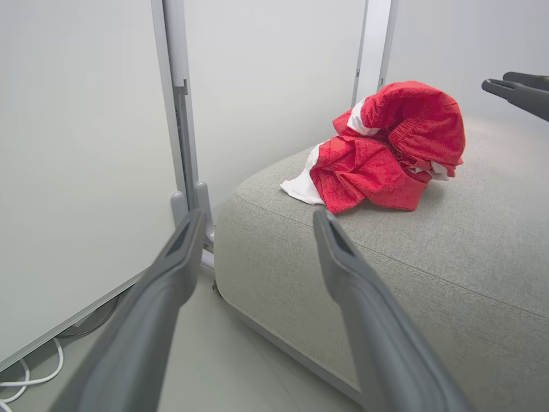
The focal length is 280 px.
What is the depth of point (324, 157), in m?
0.393
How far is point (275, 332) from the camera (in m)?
0.484
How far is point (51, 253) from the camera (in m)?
0.499
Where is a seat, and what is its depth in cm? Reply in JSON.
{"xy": [445, 257], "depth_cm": 31.6}
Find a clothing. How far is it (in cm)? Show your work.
Location: (389, 149)
Edge pixels: (342, 114), (418, 204)
Size in pixels = sqrt((418 - 342)^2 + (204 - 114)^2) = 118 px
True size: about 18.0 cm
Distance = focal length * true size / size in pixels = 280 * 18.0 / 118 = 42.7 cm
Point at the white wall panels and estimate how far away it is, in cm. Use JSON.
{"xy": [17, 172], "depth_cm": 42.7}
